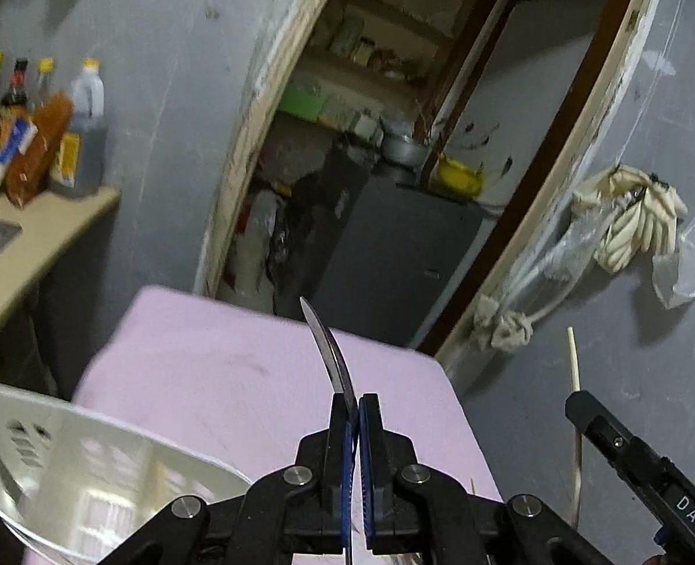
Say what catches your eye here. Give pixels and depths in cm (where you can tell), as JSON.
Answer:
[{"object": "white slotted utensil basket", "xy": [27, 431]}, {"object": "chopstick", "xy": [573, 367]}, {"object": "open doorway", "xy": [417, 139]}, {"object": "counter", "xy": [39, 232]}, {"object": "thin metal utensil", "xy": [327, 343], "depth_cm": 13.7}, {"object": "pink-covered table", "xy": [219, 361], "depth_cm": 36.4}]

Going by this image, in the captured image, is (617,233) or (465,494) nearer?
(465,494)

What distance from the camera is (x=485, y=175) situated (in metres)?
1.326

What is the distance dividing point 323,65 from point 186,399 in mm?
1858

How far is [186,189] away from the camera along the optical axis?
64.1 cm

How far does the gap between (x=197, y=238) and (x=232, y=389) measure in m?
0.458

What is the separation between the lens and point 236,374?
1.176 ft

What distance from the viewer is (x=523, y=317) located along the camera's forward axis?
80.2cm

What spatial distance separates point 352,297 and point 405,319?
0.868ft

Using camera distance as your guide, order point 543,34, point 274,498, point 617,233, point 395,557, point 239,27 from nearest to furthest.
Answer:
1. point 274,498
2. point 395,557
3. point 239,27
4. point 617,233
5. point 543,34

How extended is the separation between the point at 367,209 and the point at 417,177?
29.8 centimetres

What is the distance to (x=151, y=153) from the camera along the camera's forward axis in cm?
58.4

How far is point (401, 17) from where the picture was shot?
1.546 metres

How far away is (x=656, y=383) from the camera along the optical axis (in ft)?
1.680

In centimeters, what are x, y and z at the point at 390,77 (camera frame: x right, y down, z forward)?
(22.4, -111.8, 172.1)

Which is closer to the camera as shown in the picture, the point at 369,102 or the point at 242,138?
the point at 242,138

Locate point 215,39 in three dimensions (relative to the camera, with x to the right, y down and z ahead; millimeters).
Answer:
(-232, -437, 501)

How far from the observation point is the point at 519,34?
126.1 centimetres
